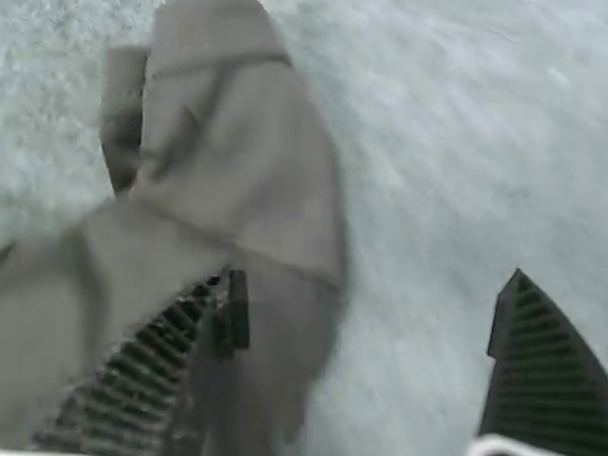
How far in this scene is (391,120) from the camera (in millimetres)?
167

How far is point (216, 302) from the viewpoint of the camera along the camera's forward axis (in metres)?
0.120

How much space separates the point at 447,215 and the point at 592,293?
1.75 inches

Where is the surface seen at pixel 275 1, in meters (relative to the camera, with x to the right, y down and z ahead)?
(-0.008, -0.066, 0.166)

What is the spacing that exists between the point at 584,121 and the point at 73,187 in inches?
5.97

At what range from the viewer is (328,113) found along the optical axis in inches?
6.65

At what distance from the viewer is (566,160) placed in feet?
0.538

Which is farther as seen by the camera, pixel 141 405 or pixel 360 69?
pixel 360 69

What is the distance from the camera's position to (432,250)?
17.1cm

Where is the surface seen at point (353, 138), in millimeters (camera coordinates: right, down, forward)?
(14, -26, 169)

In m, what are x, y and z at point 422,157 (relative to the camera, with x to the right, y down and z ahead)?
(0.034, -0.020, 0.168)

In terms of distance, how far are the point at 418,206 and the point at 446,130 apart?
0.023 metres

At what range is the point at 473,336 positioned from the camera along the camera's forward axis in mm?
173

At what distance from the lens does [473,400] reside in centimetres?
17.5

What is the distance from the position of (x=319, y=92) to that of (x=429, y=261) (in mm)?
59

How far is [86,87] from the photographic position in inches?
6.90

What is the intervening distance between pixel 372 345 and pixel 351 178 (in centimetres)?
5.0

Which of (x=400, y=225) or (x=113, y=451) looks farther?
(x=400, y=225)

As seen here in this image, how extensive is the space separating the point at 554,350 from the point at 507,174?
0.075 metres

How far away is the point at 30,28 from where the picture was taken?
0.572ft
